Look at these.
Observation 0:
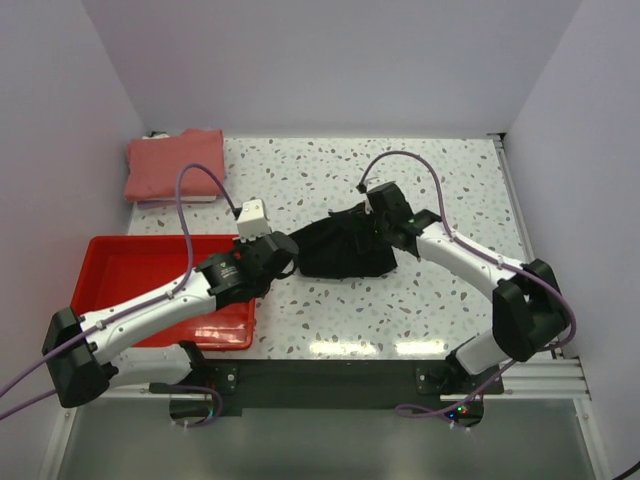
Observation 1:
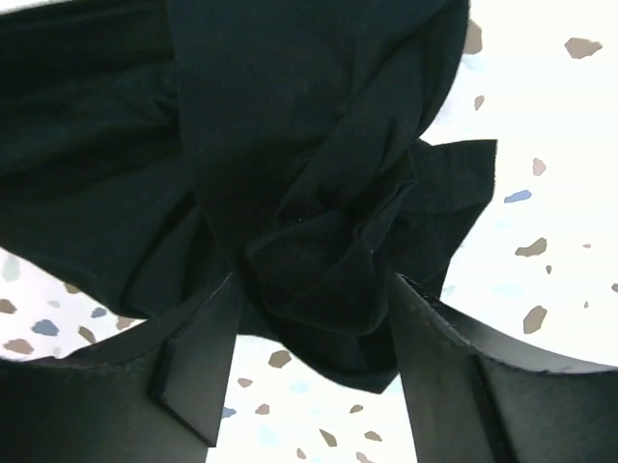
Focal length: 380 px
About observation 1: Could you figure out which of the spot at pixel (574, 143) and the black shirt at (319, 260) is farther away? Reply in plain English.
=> Measured from the camera, the farther of the spot at pixel (574, 143) and the black shirt at (319, 260) is the spot at pixel (574, 143).
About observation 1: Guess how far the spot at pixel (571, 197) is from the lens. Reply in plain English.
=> Judging by eye, the spot at pixel (571, 197) is 22cm from the camera.
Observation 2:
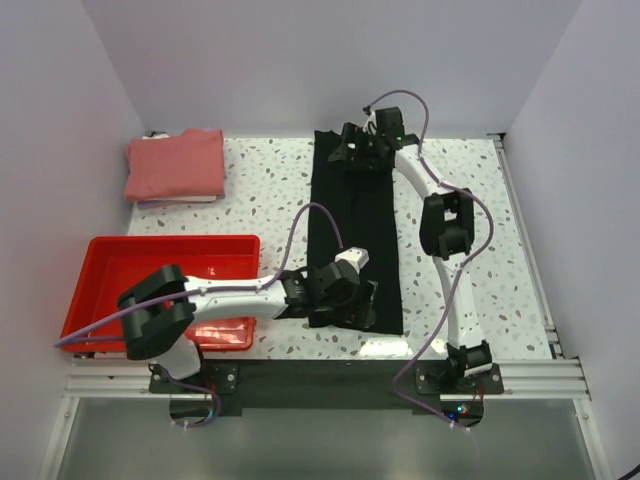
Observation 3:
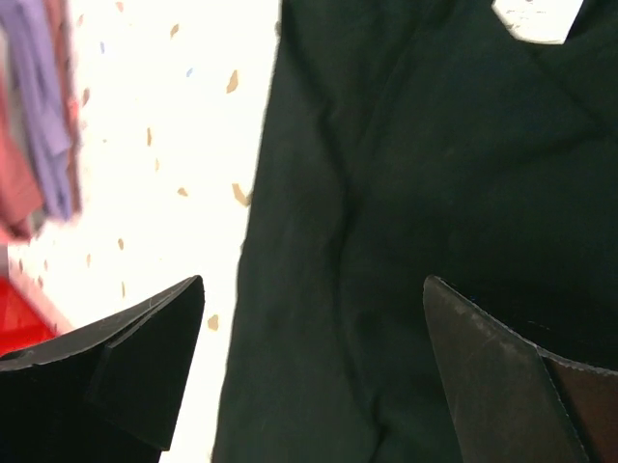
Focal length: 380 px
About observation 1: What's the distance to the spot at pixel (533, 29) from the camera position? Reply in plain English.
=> The distance from the camera to the spot at pixel (533, 29) comes out to 20cm.
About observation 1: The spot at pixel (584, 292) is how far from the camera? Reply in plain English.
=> Relative to the camera, the spot at pixel (584, 292) sits at a depth of 23cm.
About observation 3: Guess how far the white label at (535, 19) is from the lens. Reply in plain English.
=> The distance from the camera to the white label at (535, 19) comes out to 14cm.
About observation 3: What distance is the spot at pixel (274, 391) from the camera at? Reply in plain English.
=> The distance from the camera to the spot at pixel (274, 391) comes out to 25cm.
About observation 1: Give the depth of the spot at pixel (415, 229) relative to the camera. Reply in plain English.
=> In camera coordinates, the spot at pixel (415, 229) has a depth of 19cm.
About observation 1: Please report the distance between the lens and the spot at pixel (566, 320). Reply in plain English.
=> The depth of the spot at pixel (566, 320) is 24cm.
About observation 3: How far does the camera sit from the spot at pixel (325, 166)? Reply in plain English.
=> The camera sees the spot at pixel (325, 166) at a depth of 20cm.
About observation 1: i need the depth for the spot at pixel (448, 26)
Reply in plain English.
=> The camera sees the spot at pixel (448, 26) at a depth of 15cm.
